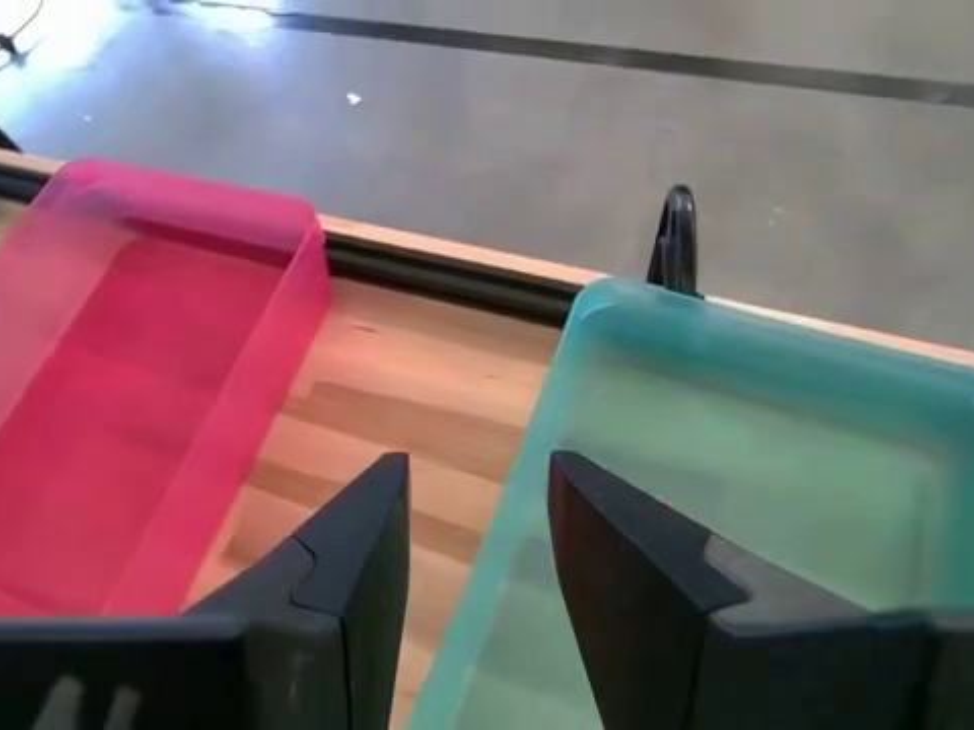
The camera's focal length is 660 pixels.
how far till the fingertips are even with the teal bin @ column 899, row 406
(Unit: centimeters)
Around 19.6cm forward.
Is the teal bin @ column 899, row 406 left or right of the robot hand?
right
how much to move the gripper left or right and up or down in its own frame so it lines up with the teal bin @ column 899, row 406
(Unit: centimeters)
The gripper should go 22.1cm right and 7.4cm down.
